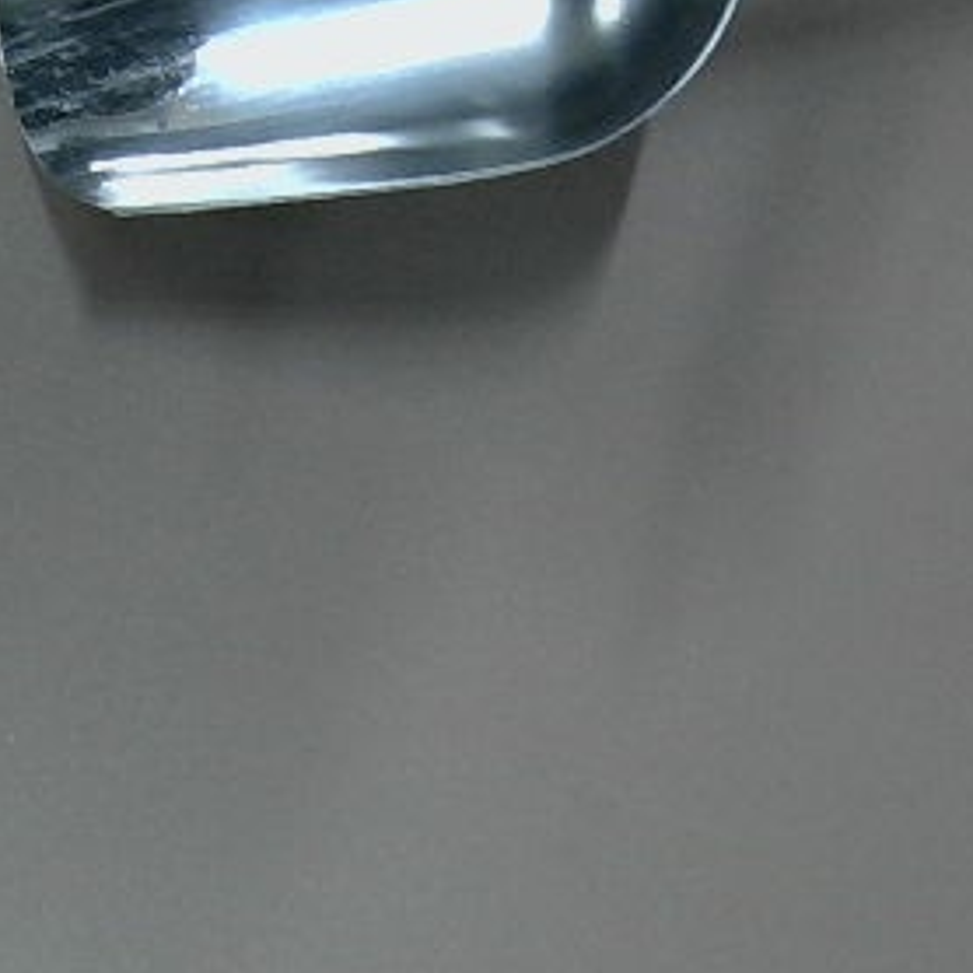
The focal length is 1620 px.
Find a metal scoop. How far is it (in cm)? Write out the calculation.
Position in the image: (225, 29)
Opposite edges: (1, 35), (719, 35)
Apparent size = 719 - 1 = 718 px
Physical size ≈ 13.9 cm
Distance = focal length · physical size / apparent size = 1620 · 13.9 / 718 = 31.4 cm
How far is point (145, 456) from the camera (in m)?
0.339
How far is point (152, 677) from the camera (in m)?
0.342
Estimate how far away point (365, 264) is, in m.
0.343
